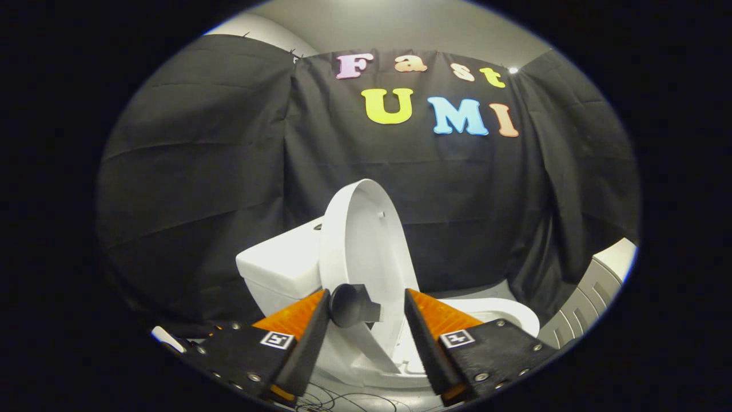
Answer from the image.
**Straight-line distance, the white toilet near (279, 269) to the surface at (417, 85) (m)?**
about 1.348 m

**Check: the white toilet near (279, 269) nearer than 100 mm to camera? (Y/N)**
N

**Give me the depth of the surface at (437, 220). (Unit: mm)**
about 1042 mm

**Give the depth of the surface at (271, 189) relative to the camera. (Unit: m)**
about 0.915 m

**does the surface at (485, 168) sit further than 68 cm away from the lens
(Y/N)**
Y

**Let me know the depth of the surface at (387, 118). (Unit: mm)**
about 981 mm

